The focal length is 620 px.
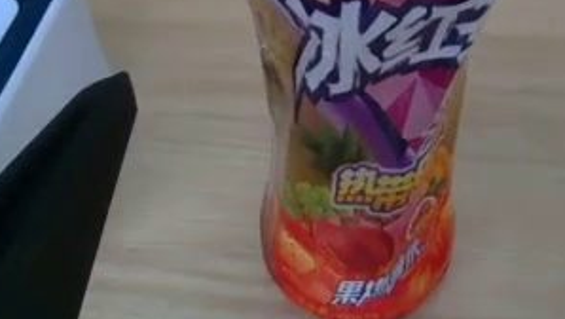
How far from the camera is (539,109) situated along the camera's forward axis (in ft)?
0.918

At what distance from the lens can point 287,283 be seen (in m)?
0.197

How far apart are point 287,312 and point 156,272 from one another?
0.169 ft

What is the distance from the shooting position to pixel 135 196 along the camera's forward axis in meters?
0.262

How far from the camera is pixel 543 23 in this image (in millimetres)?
320

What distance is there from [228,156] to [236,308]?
0.071 meters

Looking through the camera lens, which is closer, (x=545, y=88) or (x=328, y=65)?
(x=328, y=65)

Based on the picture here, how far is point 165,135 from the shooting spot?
0.930 feet

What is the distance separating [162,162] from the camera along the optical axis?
0.272m

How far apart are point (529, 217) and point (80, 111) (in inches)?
7.51

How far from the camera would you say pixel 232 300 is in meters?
0.228

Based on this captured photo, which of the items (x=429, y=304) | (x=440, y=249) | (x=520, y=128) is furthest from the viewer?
(x=520, y=128)

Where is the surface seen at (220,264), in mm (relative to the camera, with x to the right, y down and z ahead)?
(-23, 39, 238)

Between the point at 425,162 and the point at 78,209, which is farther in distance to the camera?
the point at 425,162

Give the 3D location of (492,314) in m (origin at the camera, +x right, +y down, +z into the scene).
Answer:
(0.073, 0.054, 0.217)

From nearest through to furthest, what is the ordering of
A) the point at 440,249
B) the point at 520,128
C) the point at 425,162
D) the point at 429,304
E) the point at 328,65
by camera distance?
the point at 328,65
the point at 425,162
the point at 440,249
the point at 429,304
the point at 520,128

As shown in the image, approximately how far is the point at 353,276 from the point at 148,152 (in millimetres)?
132

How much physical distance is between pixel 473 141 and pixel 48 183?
0.212 m

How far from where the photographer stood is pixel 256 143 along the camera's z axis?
276 millimetres

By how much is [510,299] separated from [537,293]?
0.033 ft

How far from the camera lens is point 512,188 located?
0.251 meters

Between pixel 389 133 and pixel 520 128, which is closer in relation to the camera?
pixel 389 133

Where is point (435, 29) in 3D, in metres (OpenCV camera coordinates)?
(0.028, -0.024, 0.113)
